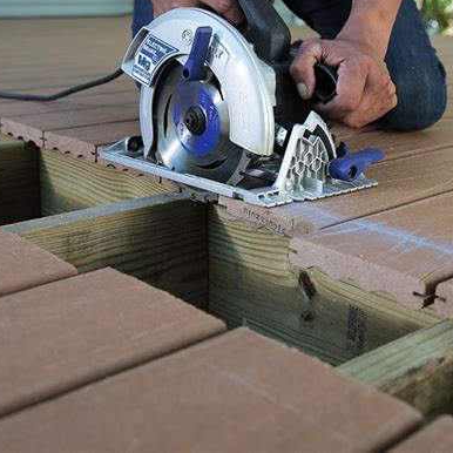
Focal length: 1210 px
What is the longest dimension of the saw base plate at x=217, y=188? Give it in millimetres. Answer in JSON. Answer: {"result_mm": 271}
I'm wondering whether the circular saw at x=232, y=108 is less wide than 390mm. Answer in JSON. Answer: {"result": true}
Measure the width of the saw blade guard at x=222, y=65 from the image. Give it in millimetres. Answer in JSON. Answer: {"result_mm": 150}
